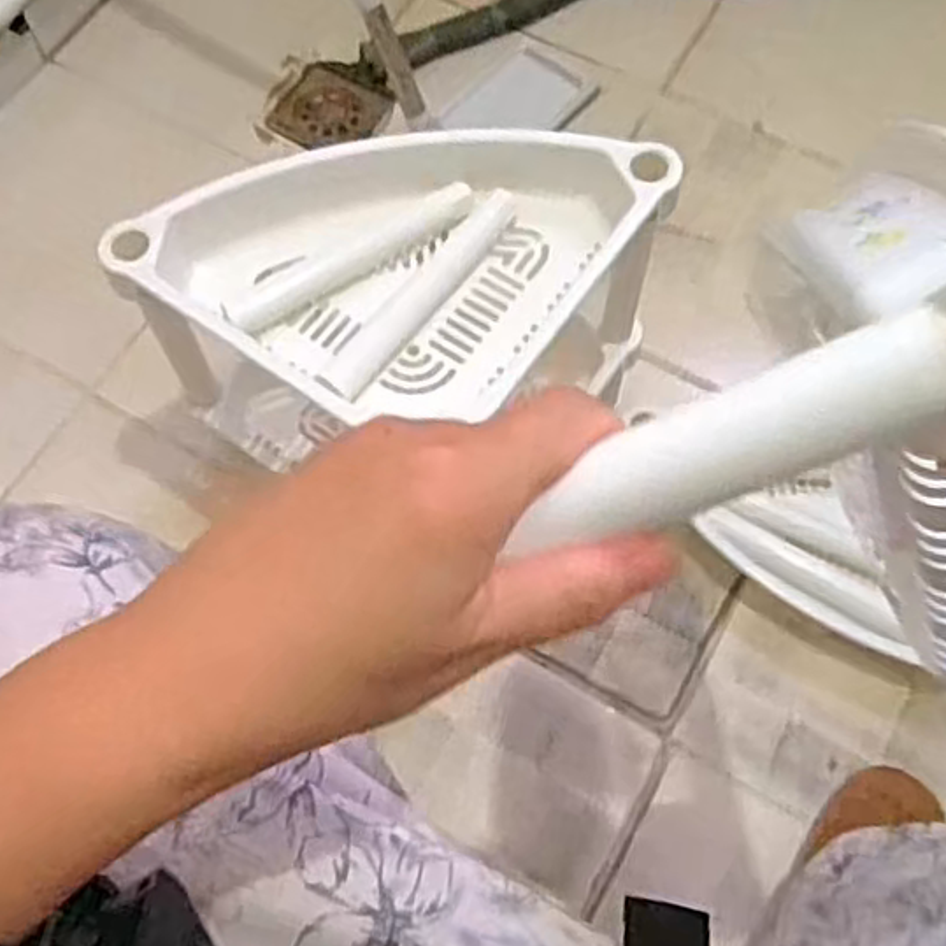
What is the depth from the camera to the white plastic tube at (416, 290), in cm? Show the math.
Edge pixels: (511, 198), (333, 391)
Physical span parallel to the image plane ≈ 17.4 cm
Apparent span = √((511 - 333)² + (391 - 198)²) = 263 px
Focal length ≈ 1080 px
Depth = focal length · physical span / apparent span = 1080 · 17.4 / 263 = 71.5 cm
